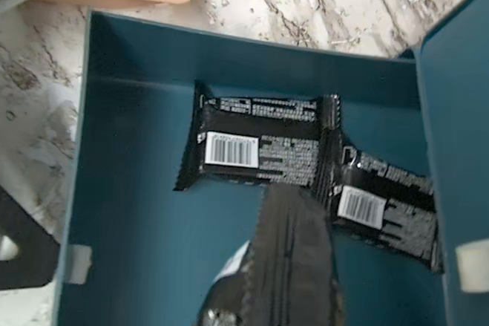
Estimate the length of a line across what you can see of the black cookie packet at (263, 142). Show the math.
True size ≈ 7.9 cm
Endpoints: (188, 136), (338, 149)
Apparent size = √((338 − 188)² + (149 − 136)²) = 151 px
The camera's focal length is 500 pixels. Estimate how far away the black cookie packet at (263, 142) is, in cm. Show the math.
Depth = focal length × true size ÷ apparent size = 500 × 7.9 ÷ 151 = 26.2 cm
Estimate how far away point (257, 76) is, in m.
0.26
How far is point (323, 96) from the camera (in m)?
0.28
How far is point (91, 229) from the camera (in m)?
0.23
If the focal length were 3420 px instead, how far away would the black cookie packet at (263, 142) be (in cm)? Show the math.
Depth = focal length × true size ÷ apparent size = 3420 × 7.9 ÷ 151 = 178.9 cm
